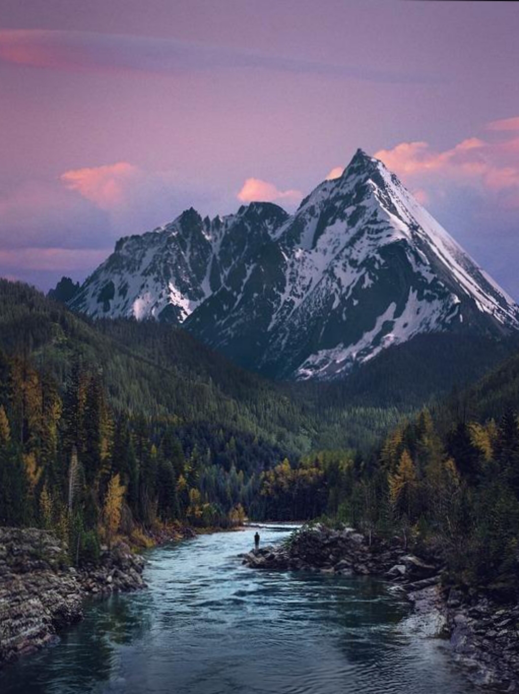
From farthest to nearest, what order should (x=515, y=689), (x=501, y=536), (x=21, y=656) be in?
1. (x=501, y=536)
2. (x=21, y=656)
3. (x=515, y=689)

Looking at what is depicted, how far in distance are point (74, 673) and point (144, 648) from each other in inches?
330

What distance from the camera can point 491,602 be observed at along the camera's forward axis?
230 ft

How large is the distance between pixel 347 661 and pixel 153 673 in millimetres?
14522

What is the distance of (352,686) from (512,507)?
102ft

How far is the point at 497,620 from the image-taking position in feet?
213

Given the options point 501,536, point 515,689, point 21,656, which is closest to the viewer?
point 515,689

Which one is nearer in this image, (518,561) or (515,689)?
(515,689)

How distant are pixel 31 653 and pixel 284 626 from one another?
893 inches

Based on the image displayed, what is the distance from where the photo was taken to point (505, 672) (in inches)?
2218

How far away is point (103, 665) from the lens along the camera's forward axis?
2414 inches

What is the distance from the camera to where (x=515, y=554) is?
7194cm

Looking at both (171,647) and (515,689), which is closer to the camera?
(515,689)

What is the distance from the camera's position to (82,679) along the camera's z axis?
5762cm

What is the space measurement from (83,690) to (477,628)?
101 feet

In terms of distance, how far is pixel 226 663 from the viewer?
2457 inches

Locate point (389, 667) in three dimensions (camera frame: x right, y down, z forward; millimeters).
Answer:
(9421, 23213, 60000)

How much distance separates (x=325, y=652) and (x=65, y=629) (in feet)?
75.0

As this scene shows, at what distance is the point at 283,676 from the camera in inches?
2293

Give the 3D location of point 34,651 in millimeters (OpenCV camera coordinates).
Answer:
(-17266, 23434, 63625)

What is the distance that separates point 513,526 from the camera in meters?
76.0

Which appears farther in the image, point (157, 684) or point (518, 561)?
point (518, 561)

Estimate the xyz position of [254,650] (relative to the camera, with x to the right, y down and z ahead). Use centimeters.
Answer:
(-40, 2432, 6644)
